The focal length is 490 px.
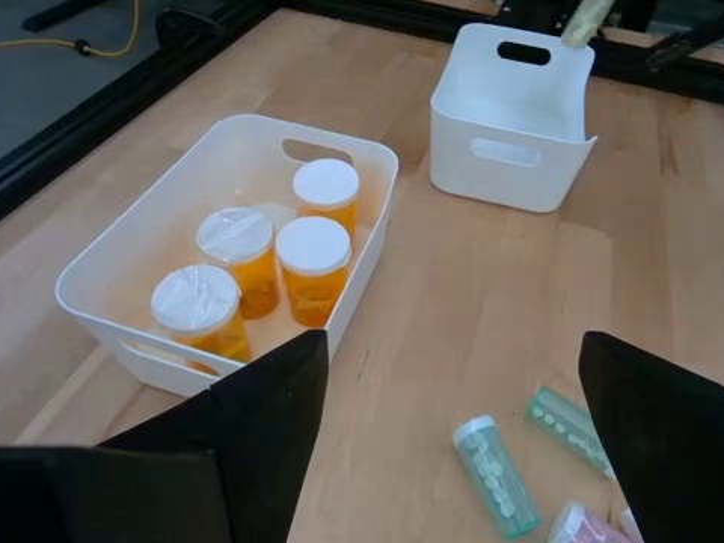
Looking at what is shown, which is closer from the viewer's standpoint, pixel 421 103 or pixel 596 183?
pixel 596 183

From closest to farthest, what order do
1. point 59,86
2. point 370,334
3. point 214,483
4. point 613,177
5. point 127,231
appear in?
point 214,483, point 127,231, point 370,334, point 613,177, point 59,86

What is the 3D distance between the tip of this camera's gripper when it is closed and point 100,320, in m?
0.212

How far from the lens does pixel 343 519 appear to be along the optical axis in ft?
0.881

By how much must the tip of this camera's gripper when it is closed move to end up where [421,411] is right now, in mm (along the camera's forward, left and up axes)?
(204, -18, -70)

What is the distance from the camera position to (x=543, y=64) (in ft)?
1.700

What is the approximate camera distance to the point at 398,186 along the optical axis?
461 millimetres

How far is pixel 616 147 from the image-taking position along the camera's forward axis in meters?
0.518

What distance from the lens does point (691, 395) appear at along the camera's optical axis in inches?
2.68

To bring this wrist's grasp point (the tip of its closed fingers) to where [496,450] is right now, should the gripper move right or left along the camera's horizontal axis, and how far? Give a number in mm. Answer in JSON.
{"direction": "right", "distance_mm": 58}

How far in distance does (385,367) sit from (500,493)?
109mm

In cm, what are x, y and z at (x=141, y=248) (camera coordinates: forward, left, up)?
(32.3, 13.9, 1.5)

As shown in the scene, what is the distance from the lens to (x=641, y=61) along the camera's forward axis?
0.620m

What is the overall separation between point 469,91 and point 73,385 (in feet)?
1.493

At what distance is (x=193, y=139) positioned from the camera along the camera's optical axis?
1.648 feet

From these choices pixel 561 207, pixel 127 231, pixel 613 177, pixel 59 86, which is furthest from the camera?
pixel 59 86

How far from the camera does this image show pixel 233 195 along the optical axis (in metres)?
0.406

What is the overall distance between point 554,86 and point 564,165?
0.161 m

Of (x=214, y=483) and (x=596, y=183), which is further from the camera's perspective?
(x=596, y=183)

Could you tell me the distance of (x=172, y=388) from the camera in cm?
31.0

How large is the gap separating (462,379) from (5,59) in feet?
9.286

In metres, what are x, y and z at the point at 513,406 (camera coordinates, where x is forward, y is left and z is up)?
(0.313, -0.100, -0.089)

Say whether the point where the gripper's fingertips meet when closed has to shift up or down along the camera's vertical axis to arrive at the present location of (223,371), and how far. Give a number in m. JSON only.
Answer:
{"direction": "down", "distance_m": 0.030}

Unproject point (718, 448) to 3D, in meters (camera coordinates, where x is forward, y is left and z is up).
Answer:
(0.060, -0.048, -0.024)

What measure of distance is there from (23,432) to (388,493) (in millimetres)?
217

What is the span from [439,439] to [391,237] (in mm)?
179

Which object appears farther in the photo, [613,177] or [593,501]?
[613,177]
